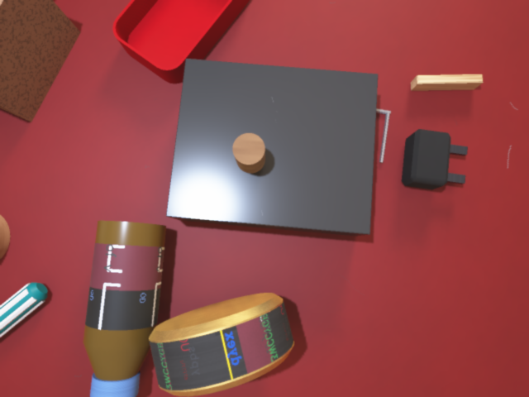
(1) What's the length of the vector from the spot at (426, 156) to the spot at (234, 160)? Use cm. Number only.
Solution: 13.8
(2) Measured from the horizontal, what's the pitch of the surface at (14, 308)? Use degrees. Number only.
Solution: 8
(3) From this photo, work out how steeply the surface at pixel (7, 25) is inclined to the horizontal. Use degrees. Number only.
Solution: 90
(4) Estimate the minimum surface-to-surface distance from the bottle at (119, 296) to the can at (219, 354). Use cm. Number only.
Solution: 0.7
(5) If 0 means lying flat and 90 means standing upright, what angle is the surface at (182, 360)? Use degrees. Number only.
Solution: 23
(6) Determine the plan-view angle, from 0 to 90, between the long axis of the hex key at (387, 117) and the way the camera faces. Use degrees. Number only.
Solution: 14
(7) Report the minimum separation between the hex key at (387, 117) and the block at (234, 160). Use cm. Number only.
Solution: 0.5
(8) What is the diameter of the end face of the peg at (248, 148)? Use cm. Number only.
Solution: 2.0
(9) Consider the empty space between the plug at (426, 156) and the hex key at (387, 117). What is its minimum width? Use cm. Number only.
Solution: 1.4
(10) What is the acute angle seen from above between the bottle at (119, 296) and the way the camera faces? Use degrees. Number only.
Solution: 7
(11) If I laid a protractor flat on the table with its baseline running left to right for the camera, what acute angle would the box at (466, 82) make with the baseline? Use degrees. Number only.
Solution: 1
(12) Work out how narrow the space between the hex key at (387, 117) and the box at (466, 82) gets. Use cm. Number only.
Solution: 2.5
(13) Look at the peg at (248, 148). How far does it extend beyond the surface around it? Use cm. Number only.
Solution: 2.6
